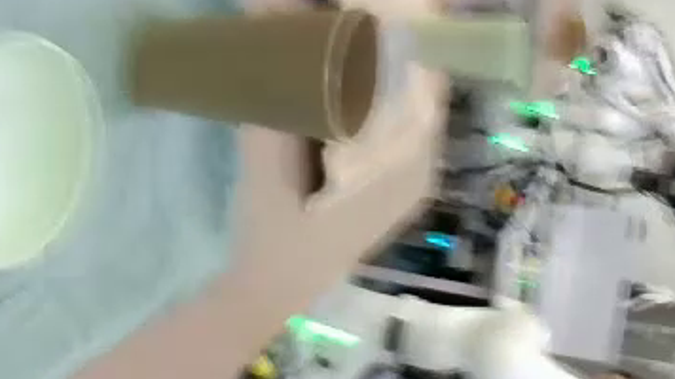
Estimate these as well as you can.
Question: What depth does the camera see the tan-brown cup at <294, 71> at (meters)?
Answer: 0.382 m.

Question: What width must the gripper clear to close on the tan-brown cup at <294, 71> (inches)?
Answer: 2.7 in.

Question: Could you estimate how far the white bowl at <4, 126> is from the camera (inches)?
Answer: 13.1 in.

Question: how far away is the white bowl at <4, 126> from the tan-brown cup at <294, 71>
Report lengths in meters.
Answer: 0.172 m.

